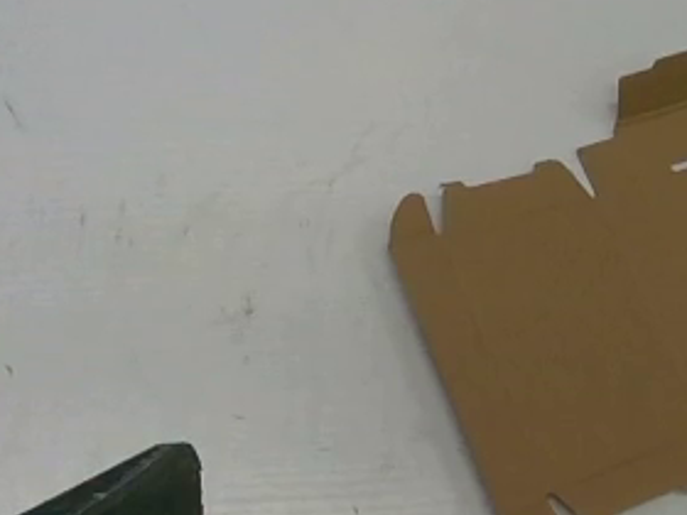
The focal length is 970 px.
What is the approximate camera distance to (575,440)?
40.1 centimetres

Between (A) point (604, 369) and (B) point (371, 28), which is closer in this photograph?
(A) point (604, 369)

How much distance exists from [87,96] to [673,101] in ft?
0.896

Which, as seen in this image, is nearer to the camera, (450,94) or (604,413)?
(604,413)

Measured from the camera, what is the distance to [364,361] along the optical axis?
411 millimetres

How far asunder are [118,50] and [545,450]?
25.9cm

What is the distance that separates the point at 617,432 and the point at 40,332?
0.796 ft

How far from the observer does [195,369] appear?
40.6 centimetres

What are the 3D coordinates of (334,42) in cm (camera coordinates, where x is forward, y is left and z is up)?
(47.2, 0.2, 10.0)

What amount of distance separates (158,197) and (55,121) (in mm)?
56

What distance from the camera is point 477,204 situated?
1.448ft

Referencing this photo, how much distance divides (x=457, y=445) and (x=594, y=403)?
2.52 inches

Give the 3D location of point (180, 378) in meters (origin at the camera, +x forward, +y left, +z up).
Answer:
(0.404, 0.065, -0.050)

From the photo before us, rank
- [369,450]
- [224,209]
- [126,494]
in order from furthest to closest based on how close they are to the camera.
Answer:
[224,209] → [369,450] → [126,494]

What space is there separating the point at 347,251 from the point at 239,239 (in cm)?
4.6

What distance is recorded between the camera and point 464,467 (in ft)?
1.300

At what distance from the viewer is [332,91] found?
461 mm

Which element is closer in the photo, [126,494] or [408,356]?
[126,494]

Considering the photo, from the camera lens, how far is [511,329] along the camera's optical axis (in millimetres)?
418

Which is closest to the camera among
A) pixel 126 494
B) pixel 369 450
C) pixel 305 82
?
pixel 126 494

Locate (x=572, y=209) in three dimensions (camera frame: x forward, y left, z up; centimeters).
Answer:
(44.5, -10.7, 2.2)

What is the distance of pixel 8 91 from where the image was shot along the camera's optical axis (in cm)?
44.9

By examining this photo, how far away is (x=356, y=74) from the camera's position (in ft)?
1.530
